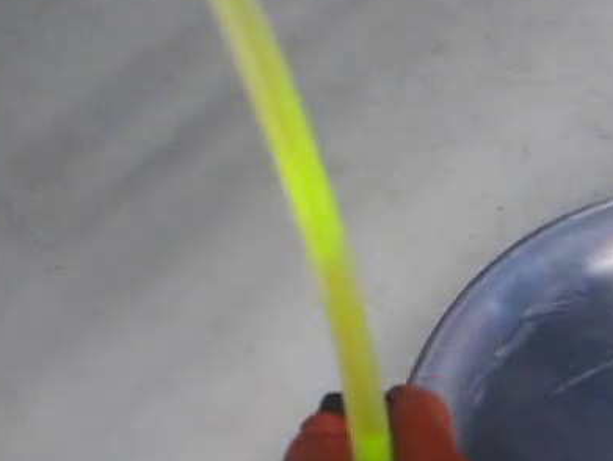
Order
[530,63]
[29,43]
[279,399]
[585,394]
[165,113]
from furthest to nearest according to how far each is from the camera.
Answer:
[29,43], [165,113], [530,63], [279,399], [585,394]

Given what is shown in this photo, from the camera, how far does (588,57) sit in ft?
1.232

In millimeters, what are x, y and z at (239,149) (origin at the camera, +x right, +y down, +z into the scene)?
(-35, -42, 409)

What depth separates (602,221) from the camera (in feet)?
1.041

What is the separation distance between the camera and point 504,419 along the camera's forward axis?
0.991ft

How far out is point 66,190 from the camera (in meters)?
0.428

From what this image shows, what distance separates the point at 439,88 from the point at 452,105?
0.044ft

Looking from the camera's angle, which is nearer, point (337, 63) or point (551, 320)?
point (551, 320)

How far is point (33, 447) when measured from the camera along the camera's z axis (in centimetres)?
36.0

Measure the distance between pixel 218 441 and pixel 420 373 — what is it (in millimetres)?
93

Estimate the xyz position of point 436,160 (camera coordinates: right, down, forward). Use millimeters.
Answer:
(63, -34, 371)

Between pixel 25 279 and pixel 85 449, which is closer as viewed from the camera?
pixel 85 449

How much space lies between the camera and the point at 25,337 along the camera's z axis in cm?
39.0

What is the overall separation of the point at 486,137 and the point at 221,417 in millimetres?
180

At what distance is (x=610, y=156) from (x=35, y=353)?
286 millimetres

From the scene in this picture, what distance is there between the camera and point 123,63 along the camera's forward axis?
18.26 inches

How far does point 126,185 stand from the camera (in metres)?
0.418

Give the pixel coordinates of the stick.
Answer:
(290, 154)
